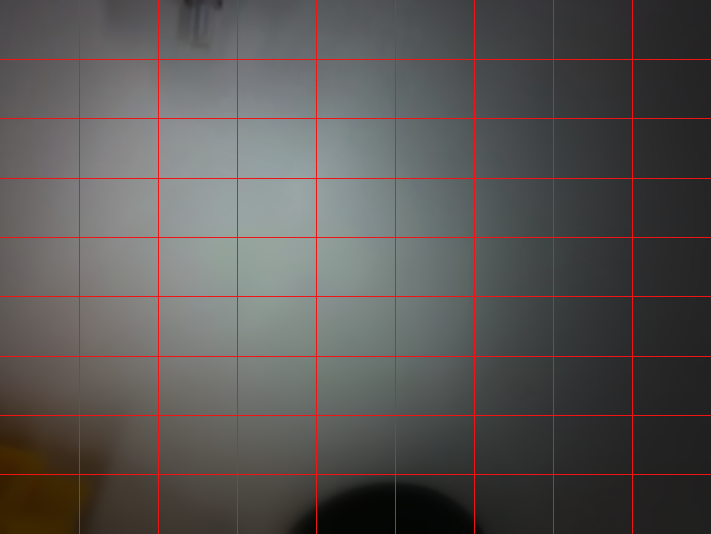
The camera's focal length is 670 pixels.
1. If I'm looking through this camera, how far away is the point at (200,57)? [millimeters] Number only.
196
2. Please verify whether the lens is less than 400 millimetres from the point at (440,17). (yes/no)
yes
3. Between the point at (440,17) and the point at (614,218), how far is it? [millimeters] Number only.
83
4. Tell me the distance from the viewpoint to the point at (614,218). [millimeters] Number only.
213
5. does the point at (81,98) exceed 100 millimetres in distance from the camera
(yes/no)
yes
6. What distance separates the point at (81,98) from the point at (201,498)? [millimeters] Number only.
128
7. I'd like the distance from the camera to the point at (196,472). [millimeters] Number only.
215
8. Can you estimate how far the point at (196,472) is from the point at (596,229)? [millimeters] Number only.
148
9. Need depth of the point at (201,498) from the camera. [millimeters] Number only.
217
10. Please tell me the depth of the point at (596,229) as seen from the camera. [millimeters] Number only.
214
